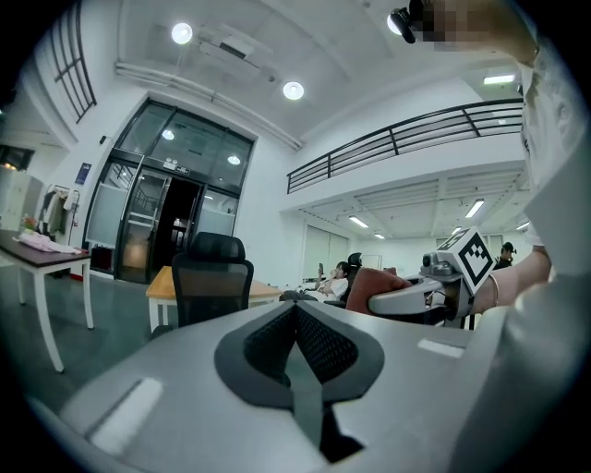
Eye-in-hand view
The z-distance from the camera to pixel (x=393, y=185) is 1.95 m.
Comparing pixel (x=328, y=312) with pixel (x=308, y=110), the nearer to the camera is pixel (x=328, y=312).
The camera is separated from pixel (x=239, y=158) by 3.60 m.
